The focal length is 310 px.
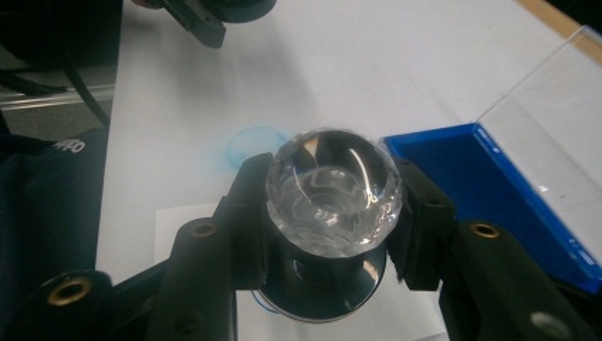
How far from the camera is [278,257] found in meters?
0.090

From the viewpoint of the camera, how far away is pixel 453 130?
0.778ft

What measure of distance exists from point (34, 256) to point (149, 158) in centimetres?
9.5

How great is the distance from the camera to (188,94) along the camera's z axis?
0.841 feet

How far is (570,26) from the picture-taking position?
0.424 meters

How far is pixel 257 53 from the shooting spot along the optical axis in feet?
0.977

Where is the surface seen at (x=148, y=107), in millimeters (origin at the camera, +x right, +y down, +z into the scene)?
(-120, -51, 244)

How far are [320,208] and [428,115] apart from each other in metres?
0.229

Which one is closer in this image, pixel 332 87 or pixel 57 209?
pixel 57 209

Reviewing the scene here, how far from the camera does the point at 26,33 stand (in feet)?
3.568

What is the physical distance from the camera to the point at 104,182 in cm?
20.2

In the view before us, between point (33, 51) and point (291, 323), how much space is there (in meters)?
1.507

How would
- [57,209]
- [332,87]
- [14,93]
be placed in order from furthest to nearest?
1. [14,93]
2. [332,87]
3. [57,209]

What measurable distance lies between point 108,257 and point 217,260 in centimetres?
14.8

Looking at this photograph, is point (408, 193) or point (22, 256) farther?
point (22, 256)

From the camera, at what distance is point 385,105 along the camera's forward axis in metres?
0.269

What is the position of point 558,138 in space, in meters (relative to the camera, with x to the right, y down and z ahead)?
(0.225, -0.028, 0.265)
